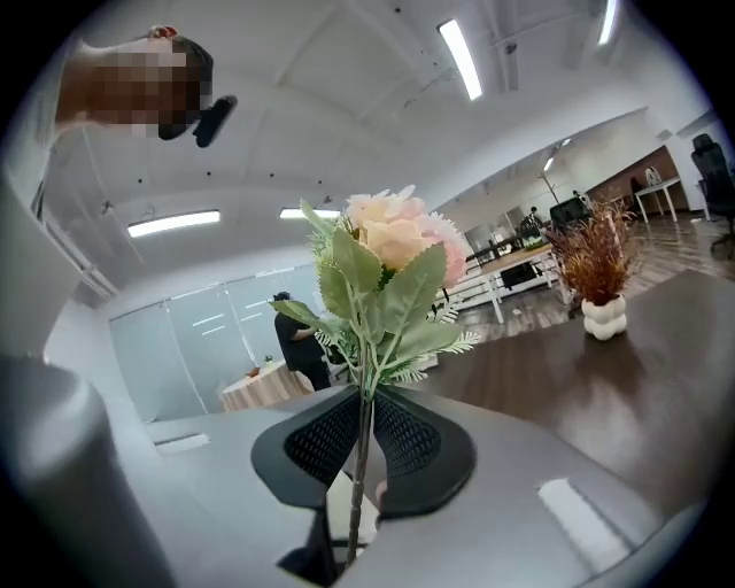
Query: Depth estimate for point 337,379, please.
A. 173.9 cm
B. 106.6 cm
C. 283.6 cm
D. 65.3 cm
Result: C.
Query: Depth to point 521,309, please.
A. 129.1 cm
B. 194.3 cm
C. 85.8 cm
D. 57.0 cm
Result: B.
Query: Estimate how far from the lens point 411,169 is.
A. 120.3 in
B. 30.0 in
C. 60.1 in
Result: A.
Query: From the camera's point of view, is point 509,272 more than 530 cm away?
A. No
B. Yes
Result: A.
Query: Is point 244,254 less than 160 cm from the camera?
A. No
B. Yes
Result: A.
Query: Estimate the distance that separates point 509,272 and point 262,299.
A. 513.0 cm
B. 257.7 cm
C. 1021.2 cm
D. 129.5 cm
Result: A.
